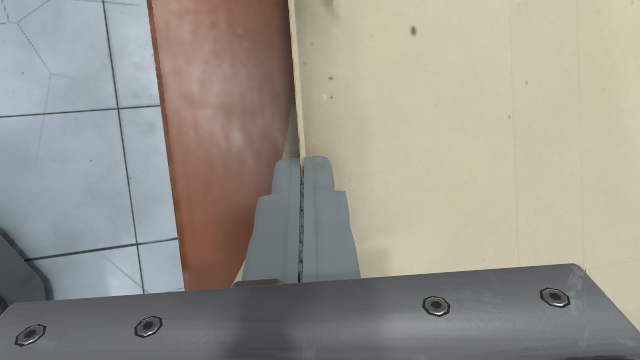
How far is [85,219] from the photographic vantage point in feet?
2.345

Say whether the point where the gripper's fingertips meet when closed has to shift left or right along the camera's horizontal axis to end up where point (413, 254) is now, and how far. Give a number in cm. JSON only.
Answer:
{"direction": "right", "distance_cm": 5.5}

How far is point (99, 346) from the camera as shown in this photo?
67 millimetres

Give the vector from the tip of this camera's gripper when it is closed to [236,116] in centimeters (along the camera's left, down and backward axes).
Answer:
(3.2, -2.9, -2.1)

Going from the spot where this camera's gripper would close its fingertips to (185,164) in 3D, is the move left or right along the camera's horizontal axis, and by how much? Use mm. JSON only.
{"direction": "left", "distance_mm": 55}

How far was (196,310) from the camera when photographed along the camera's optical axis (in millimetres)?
72

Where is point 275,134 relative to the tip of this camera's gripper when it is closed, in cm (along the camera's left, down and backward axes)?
(1.5, -2.1, -2.5)

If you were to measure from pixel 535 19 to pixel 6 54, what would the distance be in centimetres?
80.5

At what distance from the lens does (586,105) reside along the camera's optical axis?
22.7 centimetres

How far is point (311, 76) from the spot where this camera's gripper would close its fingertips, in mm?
53

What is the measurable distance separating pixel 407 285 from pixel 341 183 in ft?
0.396

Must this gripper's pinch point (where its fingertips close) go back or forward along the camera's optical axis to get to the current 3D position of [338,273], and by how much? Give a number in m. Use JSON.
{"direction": "back", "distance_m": 0.067}

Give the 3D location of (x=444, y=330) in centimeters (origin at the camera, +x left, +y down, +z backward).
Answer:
(-2.0, 2.5, -6.5)

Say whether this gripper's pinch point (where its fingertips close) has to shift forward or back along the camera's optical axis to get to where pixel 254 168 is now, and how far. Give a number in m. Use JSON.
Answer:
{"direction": "forward", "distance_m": 0.024}

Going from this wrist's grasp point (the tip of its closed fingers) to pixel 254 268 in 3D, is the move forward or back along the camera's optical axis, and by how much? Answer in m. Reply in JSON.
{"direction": "back", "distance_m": 0.063}

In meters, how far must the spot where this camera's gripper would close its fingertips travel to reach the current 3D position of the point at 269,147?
0.034

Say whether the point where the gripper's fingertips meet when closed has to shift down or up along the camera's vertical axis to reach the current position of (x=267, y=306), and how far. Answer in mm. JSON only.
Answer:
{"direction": "down", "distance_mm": 24}

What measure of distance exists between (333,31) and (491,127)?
0.098m

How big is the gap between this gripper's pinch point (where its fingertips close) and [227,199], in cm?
4.4

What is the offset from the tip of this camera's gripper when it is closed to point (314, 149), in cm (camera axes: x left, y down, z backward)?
(-0.4, -1.4, -2.5)
